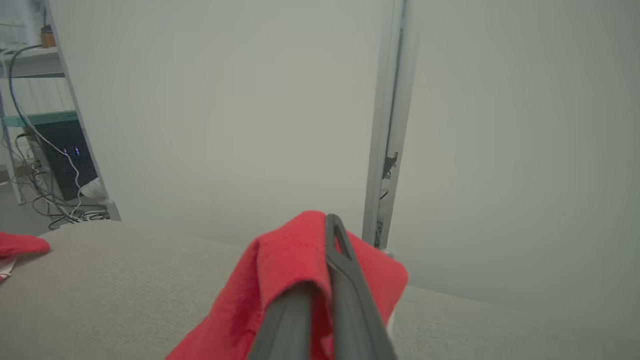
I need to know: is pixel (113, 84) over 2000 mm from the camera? No
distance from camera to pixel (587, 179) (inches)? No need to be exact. 18 in
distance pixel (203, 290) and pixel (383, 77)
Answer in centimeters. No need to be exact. 50 cm
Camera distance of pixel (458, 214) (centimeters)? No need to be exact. 56 cm
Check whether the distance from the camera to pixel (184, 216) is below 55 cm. No
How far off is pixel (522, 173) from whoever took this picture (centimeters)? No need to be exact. 48 cm
